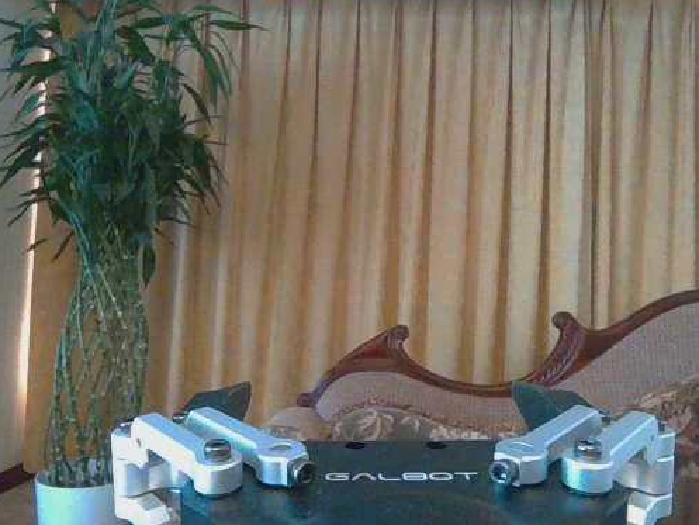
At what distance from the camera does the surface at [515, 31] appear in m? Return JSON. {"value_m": 2.43}
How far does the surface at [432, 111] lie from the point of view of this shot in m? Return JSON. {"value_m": 2.48}
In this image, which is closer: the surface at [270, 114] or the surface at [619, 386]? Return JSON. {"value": "surface at [619, 386]"}
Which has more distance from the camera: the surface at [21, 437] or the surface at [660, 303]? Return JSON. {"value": "surface at [21, 437]"}
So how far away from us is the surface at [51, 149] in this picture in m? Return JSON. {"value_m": 1.96}
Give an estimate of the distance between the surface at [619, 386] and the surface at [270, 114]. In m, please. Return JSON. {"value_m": 1.82}
